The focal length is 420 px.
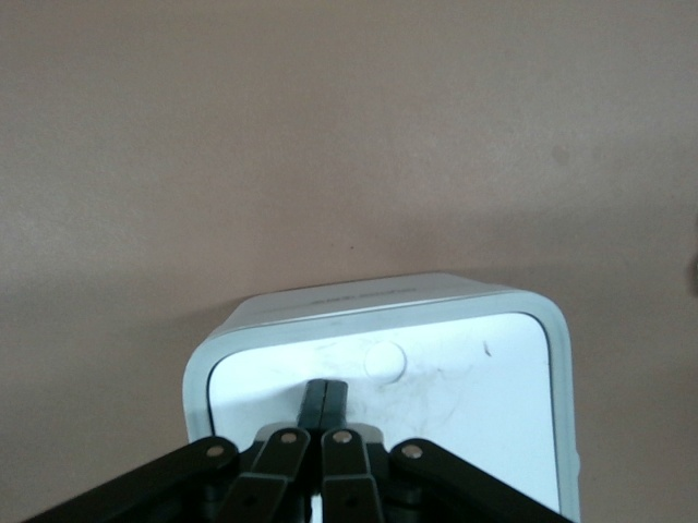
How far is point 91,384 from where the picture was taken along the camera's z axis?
10.12 inches

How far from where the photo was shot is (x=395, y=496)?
109 millimetres

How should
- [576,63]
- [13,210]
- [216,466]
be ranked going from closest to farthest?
[216,466]
[13,210]
[576,63]

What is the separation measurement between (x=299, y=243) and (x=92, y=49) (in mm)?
160

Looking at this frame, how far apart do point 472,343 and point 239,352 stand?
8.7 centimetres

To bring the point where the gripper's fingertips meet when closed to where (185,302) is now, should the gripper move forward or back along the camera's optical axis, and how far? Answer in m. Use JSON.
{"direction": "forward", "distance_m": 0.094}

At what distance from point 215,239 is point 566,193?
23.0 cm

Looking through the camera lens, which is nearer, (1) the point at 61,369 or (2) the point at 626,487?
(1) the point at 61,369

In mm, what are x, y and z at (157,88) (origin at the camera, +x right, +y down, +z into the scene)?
(-113, -103, 244)

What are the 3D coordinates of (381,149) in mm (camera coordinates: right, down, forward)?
(18, -73, 263)

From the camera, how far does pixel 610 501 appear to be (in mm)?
309

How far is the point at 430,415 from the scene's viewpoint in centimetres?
16.2

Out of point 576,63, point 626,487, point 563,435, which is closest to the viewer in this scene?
point 563,435

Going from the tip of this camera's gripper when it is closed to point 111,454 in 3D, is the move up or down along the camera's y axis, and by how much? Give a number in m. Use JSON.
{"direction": "down", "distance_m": 0.057}

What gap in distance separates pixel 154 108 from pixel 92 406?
0.185 meters

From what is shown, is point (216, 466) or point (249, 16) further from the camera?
point (249, 16)

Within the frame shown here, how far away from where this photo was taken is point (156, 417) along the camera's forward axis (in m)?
0.264

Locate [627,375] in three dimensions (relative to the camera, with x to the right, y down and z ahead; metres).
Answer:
(0.197, 0.078, 0.300)

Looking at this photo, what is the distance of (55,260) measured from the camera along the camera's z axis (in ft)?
0.811

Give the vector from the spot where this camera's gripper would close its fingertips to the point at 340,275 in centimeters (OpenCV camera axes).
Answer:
(0.3, -5.7, 10.4)

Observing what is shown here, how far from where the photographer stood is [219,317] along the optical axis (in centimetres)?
26.2

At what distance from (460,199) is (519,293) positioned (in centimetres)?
12.3

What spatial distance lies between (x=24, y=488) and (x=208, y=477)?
243 mm

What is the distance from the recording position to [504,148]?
0.273 meters

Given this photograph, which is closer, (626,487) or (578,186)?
(578,186)

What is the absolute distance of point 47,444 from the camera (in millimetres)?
258

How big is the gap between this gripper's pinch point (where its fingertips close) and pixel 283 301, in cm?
7.7
